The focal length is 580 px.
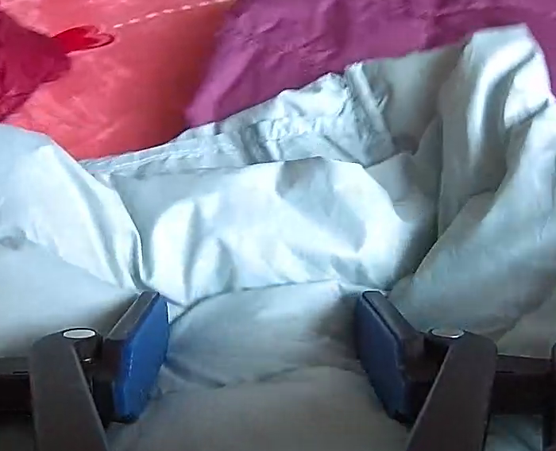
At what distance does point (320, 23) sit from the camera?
0.27 m

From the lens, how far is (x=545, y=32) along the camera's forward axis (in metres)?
0.24

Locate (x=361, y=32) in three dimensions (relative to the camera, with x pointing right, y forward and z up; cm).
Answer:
(3.8, 25.9, 8.8)

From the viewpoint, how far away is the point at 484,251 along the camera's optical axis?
0.446ft

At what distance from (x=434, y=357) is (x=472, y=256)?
47 millimetres

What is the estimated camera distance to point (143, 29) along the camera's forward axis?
1.400ft

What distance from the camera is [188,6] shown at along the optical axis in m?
0.46

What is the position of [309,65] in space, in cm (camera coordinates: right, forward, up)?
(1.4, 25.2, 7.0)

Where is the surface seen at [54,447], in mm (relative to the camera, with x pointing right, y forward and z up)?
(-26, 63, -27)

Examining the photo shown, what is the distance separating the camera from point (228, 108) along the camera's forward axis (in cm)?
25.1

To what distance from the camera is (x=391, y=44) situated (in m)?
0.25

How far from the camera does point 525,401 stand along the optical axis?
0.274 feet

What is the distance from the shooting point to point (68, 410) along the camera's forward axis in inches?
2.79
